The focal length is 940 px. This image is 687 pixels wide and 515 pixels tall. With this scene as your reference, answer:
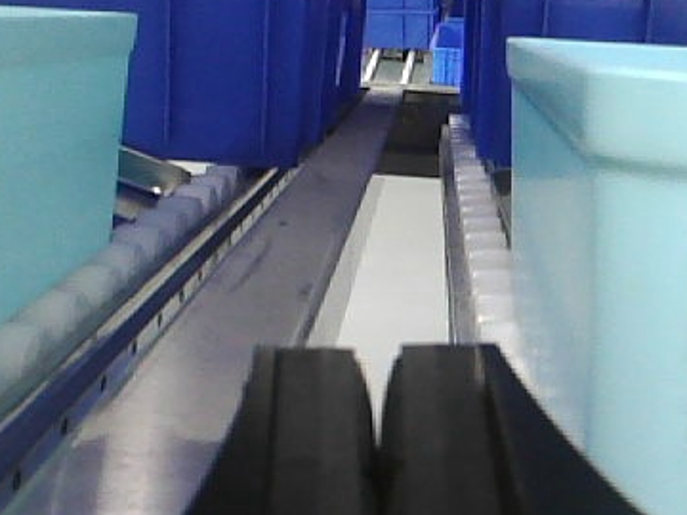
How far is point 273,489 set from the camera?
87 millimetres

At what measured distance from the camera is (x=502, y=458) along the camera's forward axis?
0.090 metres

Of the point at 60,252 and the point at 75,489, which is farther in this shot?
the point at 60,252

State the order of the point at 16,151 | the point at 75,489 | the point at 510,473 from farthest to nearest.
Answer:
the point at 16,151 → the point at 75,489 → the point at 510,473

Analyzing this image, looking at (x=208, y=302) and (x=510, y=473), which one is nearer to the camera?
(x=510, y=473)

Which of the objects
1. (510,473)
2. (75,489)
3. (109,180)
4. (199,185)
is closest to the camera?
(510,473)

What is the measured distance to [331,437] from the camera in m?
0.094

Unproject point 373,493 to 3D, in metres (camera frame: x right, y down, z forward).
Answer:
(0.003, 0.021, 0.089)

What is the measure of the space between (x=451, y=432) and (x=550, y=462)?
1.1 centimetres

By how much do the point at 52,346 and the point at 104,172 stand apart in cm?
8.8

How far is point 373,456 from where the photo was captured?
0.095m

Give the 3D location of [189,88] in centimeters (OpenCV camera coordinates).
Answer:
(-9.9, -10.9, 60.5)

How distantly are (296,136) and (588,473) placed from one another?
0.532 m

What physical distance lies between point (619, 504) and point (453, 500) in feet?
0.046

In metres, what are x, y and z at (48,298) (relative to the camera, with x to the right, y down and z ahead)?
(-0.115, 0.015, 0.378)

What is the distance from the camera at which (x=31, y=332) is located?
13.94 inches

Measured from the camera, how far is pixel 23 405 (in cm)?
33.3

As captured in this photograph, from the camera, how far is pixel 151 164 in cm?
59.5

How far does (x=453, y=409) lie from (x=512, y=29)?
52.3cm

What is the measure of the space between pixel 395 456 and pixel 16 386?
26.8 centimetres

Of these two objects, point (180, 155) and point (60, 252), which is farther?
point (180, 155)

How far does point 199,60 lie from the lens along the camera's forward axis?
59.8cm

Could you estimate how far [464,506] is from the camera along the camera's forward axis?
8.5 cm
